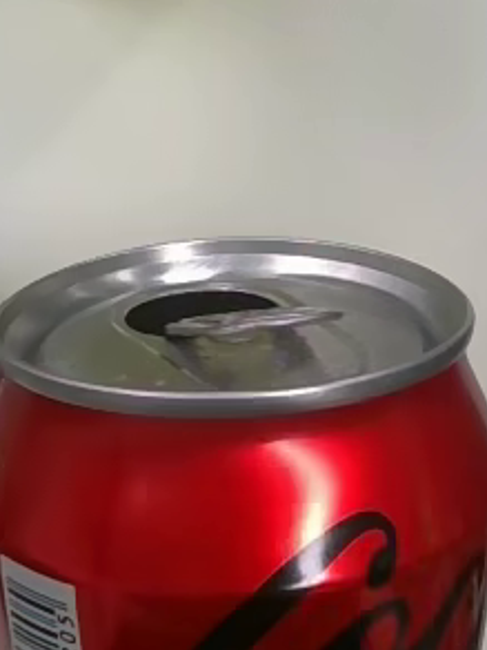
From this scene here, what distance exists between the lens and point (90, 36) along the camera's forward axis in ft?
1.535

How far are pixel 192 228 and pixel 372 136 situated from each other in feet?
0.354

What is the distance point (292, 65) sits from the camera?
1.554 feet

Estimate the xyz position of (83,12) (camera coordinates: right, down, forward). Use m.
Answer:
(-0.084, -0.162, 0.471)

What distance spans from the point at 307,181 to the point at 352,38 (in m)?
0.087

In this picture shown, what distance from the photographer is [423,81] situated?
478 millimetres

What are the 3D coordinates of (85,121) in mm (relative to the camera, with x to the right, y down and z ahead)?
(-80, -102, 455)

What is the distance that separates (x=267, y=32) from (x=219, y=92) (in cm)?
4.5

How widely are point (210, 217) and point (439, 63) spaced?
0.154m

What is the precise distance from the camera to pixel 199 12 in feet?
1.566

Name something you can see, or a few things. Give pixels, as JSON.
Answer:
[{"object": "can", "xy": [241, 577]}]

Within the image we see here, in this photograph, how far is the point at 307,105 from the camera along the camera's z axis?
1.535 ft

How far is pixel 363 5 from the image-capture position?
1.599 ft

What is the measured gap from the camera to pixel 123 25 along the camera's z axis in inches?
18.55

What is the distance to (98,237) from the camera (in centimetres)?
43.8
